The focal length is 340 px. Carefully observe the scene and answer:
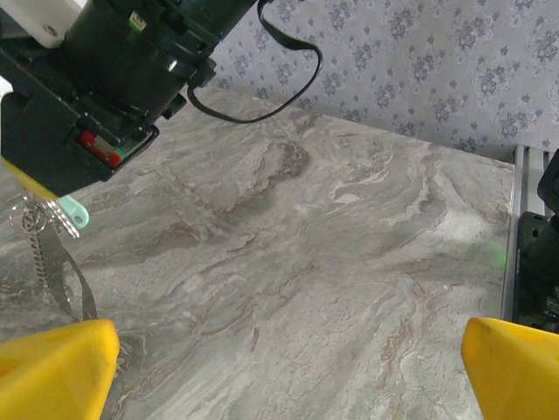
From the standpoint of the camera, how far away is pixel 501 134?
1.996ft

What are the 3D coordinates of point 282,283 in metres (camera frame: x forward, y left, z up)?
(0.362, 0.001, -0.076)

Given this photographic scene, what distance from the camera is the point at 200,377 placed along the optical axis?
28.5 cm

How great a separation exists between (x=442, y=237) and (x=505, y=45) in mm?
356

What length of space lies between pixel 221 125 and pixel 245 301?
38.6cm

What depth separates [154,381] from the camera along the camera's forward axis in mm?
282

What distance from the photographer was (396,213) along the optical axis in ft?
1.48

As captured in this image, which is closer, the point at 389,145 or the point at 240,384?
the point at 240,384

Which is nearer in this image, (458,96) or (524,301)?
(524,301)

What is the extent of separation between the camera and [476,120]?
24.36 inches

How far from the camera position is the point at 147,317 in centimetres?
32.7

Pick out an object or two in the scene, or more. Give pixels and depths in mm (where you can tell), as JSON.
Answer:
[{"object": "keyring", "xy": [42, 254]}, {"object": "aluminium rail", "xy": [513, 235], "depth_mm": 425}]

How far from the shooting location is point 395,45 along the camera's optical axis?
621 millimetres

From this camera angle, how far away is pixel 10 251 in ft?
1.26

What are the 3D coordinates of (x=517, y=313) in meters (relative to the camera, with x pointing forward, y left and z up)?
(0.332, -0.229, -0.101)

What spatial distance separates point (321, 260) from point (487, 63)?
0.46 meters

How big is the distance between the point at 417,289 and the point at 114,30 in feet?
1.12

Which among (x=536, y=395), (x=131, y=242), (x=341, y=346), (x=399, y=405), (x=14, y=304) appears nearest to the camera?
(x=536, y=395)
